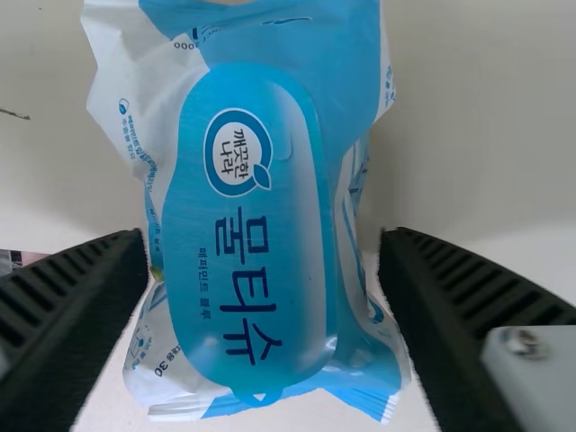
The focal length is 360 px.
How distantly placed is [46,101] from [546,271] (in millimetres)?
205

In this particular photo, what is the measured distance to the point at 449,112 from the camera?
12.9cm

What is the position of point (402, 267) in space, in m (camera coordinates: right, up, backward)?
(0.030, -0.014, -0.094)

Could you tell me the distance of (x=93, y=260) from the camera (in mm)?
94

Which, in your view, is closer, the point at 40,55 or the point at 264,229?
the point at 264,229

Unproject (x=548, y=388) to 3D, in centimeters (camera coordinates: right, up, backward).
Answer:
(4.0, -2.7, -5.4)

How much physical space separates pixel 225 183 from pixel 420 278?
5.3cm

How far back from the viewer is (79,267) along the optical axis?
0.091m

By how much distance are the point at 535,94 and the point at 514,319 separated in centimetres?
9.6

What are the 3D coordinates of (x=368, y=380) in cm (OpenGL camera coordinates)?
(2.3, -4.7, -10.1)

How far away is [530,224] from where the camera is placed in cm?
13.7

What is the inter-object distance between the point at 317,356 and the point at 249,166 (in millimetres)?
50

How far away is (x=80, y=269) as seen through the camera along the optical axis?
0.090m

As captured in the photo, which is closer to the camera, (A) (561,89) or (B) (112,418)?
(A) (561,89)

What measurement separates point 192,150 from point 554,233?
14.1 centimetres

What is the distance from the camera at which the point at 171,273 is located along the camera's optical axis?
0.086 meters

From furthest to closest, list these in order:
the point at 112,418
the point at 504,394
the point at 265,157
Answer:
the point at 112,418
the point at 265,157
the point at 504,394

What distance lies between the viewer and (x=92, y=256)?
96 mm

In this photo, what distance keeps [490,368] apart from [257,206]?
5.5 centimetres

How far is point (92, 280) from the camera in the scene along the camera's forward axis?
0.087 metres

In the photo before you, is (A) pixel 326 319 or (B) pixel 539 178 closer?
(A) pixel 326 319

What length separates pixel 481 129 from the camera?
13.0 centimetres

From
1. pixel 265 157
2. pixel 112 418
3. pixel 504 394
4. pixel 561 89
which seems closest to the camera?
pixel 504 394
